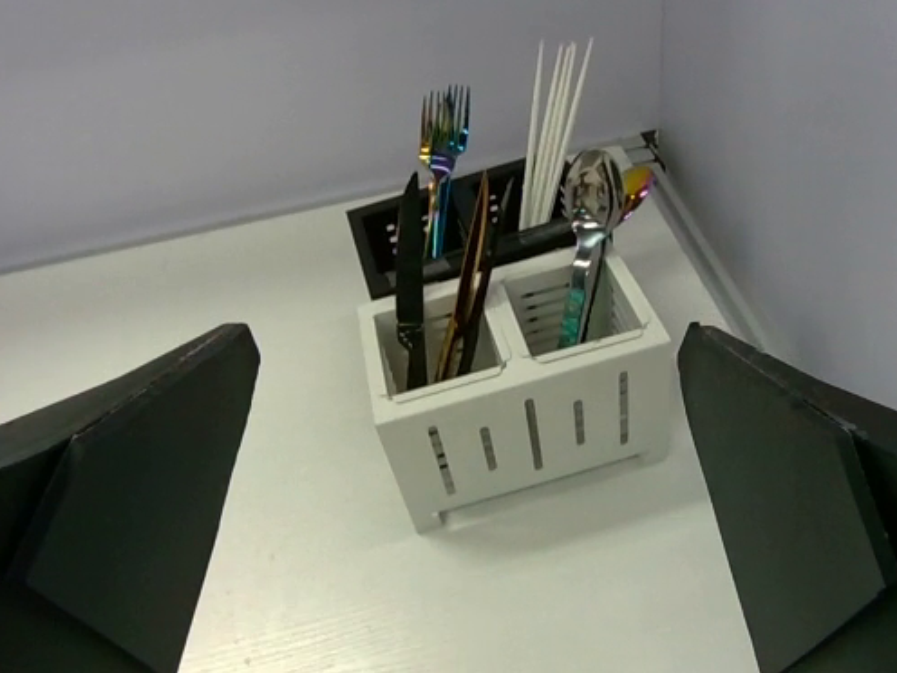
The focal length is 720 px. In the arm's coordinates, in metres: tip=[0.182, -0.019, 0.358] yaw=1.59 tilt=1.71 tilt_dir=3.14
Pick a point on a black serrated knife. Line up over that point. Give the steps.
Black serrated knife: at (409, 232)
Going straight down, the gripper lands: below the picture
Offset right in the picture ≈ -0.072 m
Offset up in the picture ≈ 0.294 m
Picture right, in the arm's axes = (cos(yaw), sin(yaw)) = (cos(1.59), sin(1.59)) = (-0.019, 1.000)
Picture up, in the arm's axes = (-sin(yaw), cos(yaw)) = (-1.000, -0.019)
Move = offset right · picture right + offset up · picture up = -0.072 · (-0.019, 1.000) + 0.294 · (-1.000, -0.019) = (-0.293, -0.078) m
New position = tip + move = (0.182, -0.019) + (-0.293, -0.078) = (-0.111, -0.097) m
Length of the move = √((-0.293)² + (-0.078)²) = 0.303 m
Lined up to begin with (within 0.02 m)? 0.303 ≥ 0.02, so no
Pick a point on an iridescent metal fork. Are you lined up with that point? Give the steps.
Iridescent metal fork: at (445, 107)
Going straight down, the gripper lands: below the picture
Offset right in the picture ≈ -0.041 m
Offset up in the picture ≈ 0.395 m
Picture right, in the arm's axes = (cos(yaw), sin(yaw)) = (cos(1.59), sin(1.59)) = (-0.019, 1.000)
Picture up, in the arm's axes = (-sin(yaw), cos(yaw)) = (-1.000, -0.019)
Move = offset right · picture right + offset up · picture up = -0.041 · (-0.019, 1.000) + 0.395 · (-1.000, -0.019) = (-0.394, -0.049) m
New position = tip + move = (0.182, -0.019) + (-0.394, -0.049) = (-0.212, -0.068) m
Length of the move = √((-0.394)² + (-0.049)²) = 0.397 m
Lined up (within 0.02 m)? 0.397 ≥ 0.02, so no
